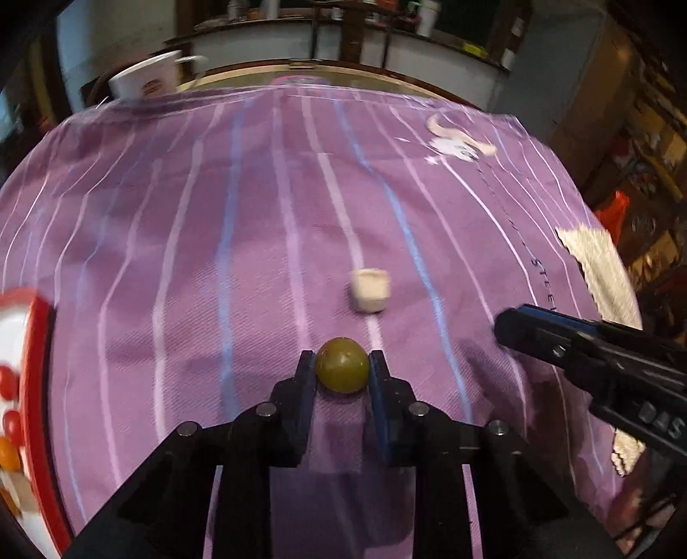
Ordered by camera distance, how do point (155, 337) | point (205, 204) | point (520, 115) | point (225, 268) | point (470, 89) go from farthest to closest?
point (470, 89) > point (520, 115) > point (205, 204) > point (225, 268) > point (155, 337)

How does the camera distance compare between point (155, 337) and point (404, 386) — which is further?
point (155, 337)

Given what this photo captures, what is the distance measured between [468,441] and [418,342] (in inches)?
3.34

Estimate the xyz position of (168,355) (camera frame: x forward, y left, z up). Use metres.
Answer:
(0.122, 0.098, -0.037)

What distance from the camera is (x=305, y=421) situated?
82 mm

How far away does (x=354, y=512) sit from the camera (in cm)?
9.6

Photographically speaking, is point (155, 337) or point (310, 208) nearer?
point (155, 337)

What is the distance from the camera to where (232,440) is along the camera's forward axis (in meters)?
0.061

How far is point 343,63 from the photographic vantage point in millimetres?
567

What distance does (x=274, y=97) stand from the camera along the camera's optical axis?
0.253 m

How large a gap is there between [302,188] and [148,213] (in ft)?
0.433

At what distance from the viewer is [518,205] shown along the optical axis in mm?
238

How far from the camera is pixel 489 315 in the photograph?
16.1cm

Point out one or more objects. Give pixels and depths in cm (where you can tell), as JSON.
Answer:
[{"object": "white cup", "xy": [148, 80]}, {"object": "red-rimmed white tray", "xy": [32, 344]}, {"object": "round olive-green fruit", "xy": [342, 366], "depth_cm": 10.7}, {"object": "purple striped cloth", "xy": [215, 224], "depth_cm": 16.8}]

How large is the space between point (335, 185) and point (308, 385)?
158 mm

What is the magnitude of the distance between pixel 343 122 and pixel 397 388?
0.292 m

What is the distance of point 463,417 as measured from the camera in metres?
0.126

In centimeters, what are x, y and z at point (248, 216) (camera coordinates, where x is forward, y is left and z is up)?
(17.4, 6.6, 5.2)
